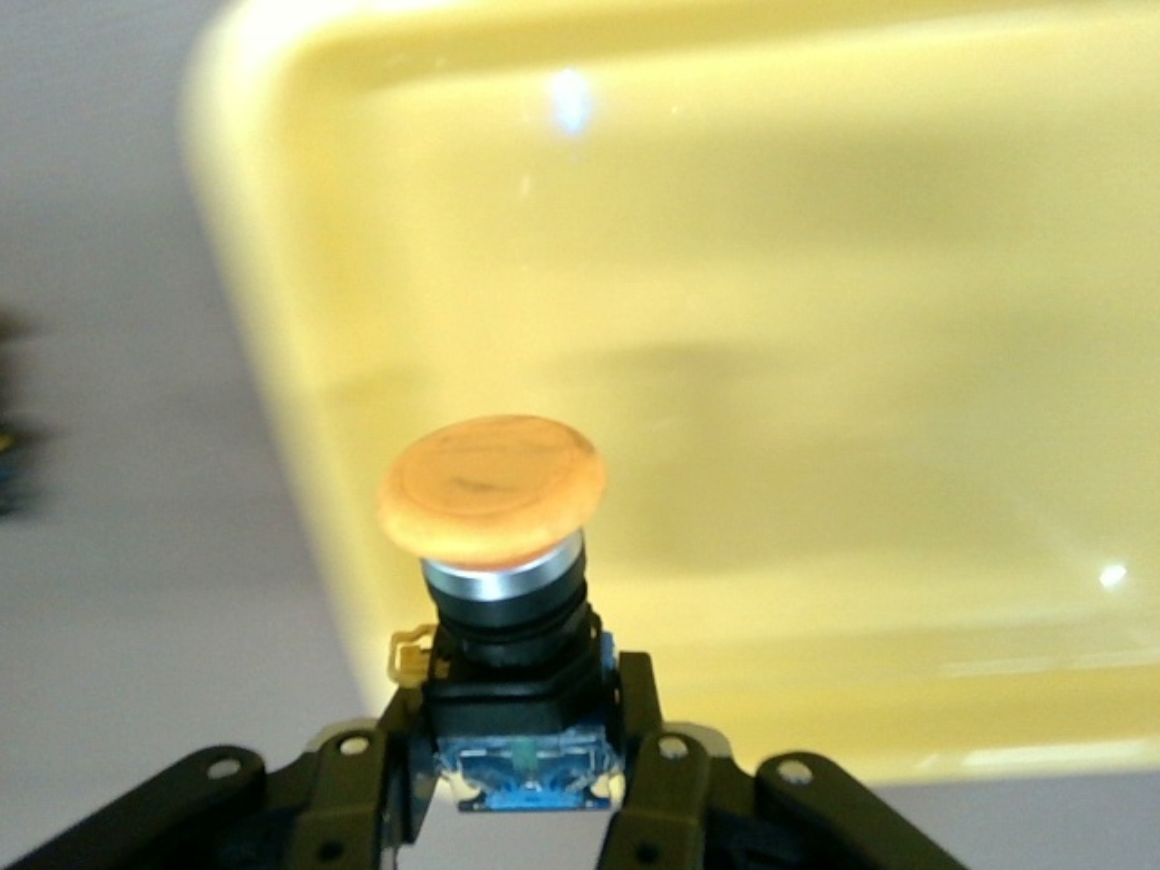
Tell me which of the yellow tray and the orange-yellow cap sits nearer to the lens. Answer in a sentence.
Checking the yellow tray against the orange-yellow cap, the one with less depth is the orange-yellow cap.

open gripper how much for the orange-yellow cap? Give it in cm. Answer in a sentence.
The physical width of the orange-yellow cap comes out to 3.9 centimeters.

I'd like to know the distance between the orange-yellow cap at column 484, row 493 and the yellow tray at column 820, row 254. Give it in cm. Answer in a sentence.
The estimated distance from the yellow tray at column 820, row 254 to the orange-yellow cap at column 484, row 493 is 12.9 centimeters.

